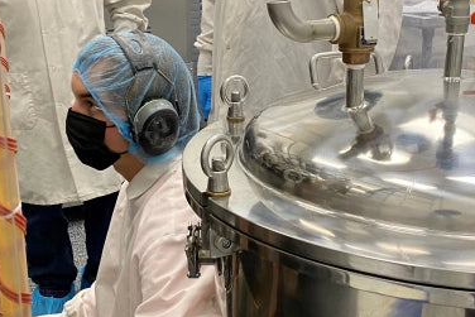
1. Which is closer to the camera if you compare the dark blue trousers at (58, 244) and the point at (451, 243)?
The point at (451, 243).
2. I wonder if the point at (380, 144) is further away from the camera than the blue latex glove at (205, 94). Return a boolean.
False
3. please estimate depth for the point at (241, 200)
[m]
Roughly 1.77 meters.
